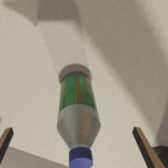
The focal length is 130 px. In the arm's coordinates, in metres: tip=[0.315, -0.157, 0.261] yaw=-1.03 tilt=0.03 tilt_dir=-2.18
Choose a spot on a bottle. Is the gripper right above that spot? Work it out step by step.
Bottle: at (78, 118)
Where the gripper would land: (71, 46)
Gap right in the image ≈ 0.008 m
Gap up in the image ≈ -0.060 m
Image right, in the arm's axes = (cos(yaw), sin(yaw)) = (cos(-1.03), sin(-1.03)) = (0.515, -0.857)
Image up, in the arm's axes = (-sin(yaw), cos(yaw)) = (0.857, 0.515)
Move = gap right × image right + gap up × image up = 0.008 × (0.515, -0.857) + (-0.060) × (0.857, 0.515) = (-0.047, -0.038) m
Target = tip + move = (0.315, -0.157) + (-0.047, -0.038) = (0.268, -0.195) m
Distance to move = √((-0.047)² + (-0.038)²) = 0.060 m
Lined up (within 0.02 m)? 0.060 ≥ 0.02, so no
